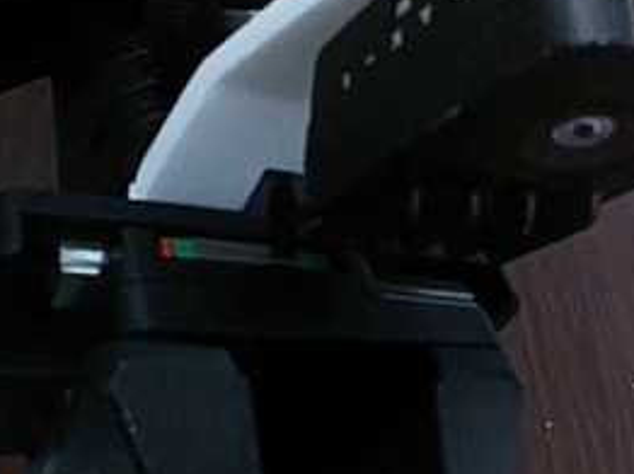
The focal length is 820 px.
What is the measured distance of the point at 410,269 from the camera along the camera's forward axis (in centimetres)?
14.6

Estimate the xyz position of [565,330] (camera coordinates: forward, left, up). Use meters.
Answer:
(0.552, -0.173, -0.063)

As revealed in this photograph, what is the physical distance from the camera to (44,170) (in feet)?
1.351

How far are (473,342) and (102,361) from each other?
63 millimetres

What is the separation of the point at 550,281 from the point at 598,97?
520mm

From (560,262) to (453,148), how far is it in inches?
21.09

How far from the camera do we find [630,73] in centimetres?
7.2

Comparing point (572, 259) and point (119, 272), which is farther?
point (572, 259)

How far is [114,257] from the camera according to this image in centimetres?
11.8

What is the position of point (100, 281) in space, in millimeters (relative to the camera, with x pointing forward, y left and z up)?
(119, 32, -6)

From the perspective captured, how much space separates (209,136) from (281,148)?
1.1cm

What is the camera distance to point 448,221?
0.100 metres

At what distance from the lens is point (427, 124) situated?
82 mm

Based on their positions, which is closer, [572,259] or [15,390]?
[15,390]

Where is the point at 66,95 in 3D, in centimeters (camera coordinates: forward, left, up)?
(19.5, 6.1, 3.6)

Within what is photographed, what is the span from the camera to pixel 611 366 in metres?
0.561

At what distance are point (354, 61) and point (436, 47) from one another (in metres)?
0.016

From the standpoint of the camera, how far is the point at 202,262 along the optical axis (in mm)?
122

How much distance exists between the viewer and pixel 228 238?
13.0cm

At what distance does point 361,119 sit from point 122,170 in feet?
0.266
